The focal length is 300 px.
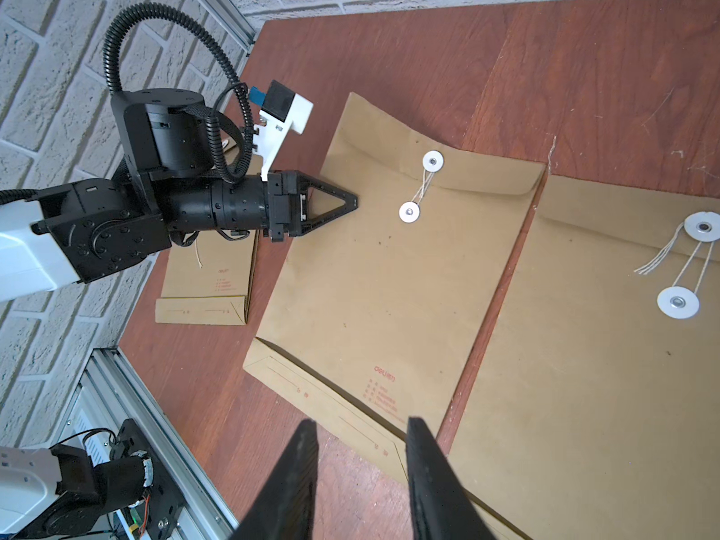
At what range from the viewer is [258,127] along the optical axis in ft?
0.996

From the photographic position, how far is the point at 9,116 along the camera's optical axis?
0.457m

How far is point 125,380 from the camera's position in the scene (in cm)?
59.1

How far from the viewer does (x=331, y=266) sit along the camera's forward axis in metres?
0.400

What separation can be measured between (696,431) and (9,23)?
887mm

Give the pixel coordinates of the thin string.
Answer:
(424, 187)

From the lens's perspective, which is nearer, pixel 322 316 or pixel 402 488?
pixel 402 488

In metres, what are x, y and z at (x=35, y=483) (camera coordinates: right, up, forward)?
(-0.371, -0.228, 0.355)

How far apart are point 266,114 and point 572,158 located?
1.000 ft

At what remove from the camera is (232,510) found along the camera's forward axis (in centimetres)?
40.1

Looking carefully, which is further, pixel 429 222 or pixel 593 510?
pixel 429 222

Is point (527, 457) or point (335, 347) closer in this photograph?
point (527, 457)

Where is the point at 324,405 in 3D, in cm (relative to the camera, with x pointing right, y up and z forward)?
(-4.3, -15.0, 36.6)

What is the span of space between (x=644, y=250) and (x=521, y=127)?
0.532 feet

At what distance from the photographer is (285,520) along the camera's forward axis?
62mm

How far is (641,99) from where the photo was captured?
27.8cm

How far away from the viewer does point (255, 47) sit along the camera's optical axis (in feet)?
2.008

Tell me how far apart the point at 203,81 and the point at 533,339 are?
75.4 cm
